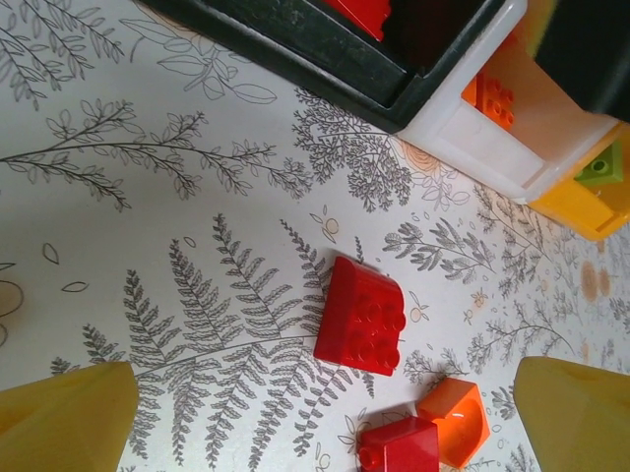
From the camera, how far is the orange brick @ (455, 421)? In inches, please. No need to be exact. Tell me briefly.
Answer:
The depth of the orange brick @ (455, 421) is 8 in.
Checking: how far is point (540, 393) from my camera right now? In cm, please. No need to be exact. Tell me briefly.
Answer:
In this image, the depth of point (540, 393) is roughly 8 cm.
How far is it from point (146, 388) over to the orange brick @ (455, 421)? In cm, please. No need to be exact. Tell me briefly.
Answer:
The distance separating point (146, 388) and the orange brick @ (455, 421) is roughly 16 cm.
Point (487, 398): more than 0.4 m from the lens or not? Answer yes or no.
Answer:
no
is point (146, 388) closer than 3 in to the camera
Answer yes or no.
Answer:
no
